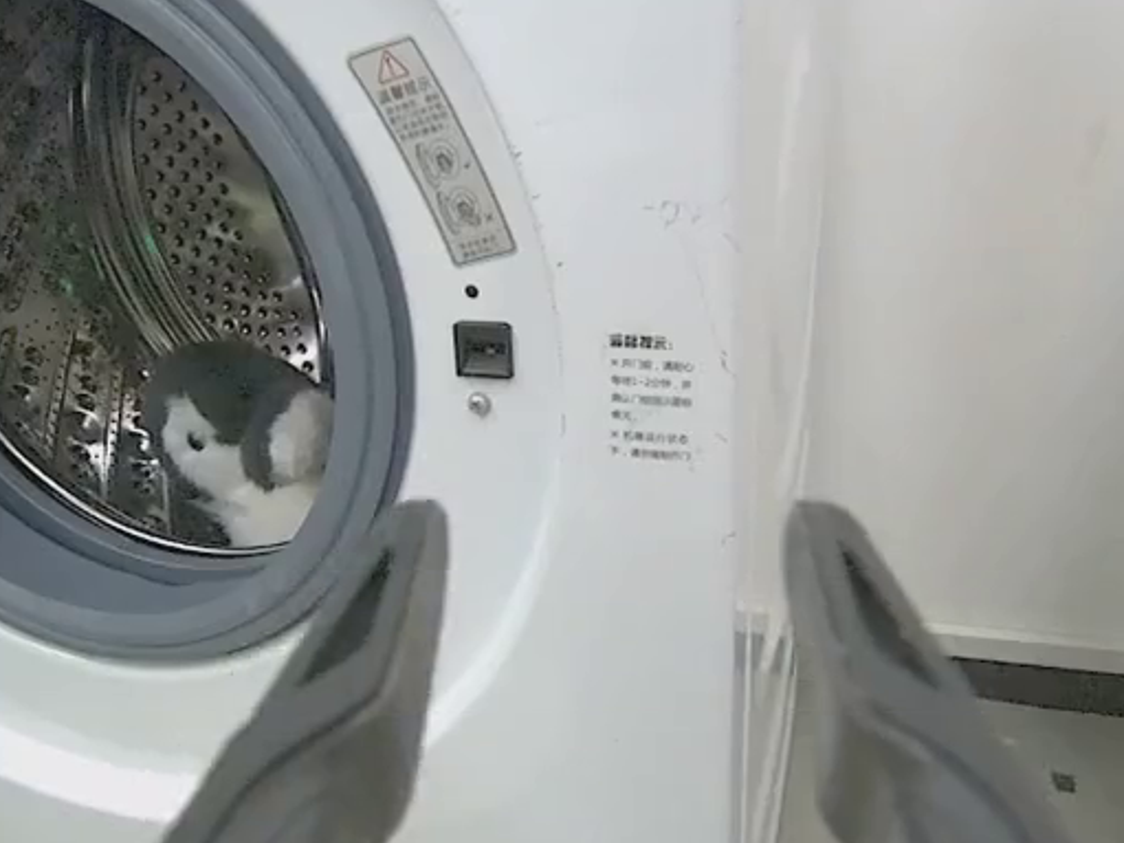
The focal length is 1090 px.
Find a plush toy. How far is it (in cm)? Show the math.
Location: (236, 408)
Endpoints: (198, 510), (270, 355)
Size in the image = √((270 − 198)² + (510 − 355)²) = 171 px
True size ≈ 10.2 cm
Distance = focal length × true size / size in the image = 1090 × 10.2 / 171 = 65.0 cm
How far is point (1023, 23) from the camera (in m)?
0.745
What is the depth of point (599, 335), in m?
0.376
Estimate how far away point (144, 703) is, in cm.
54.2
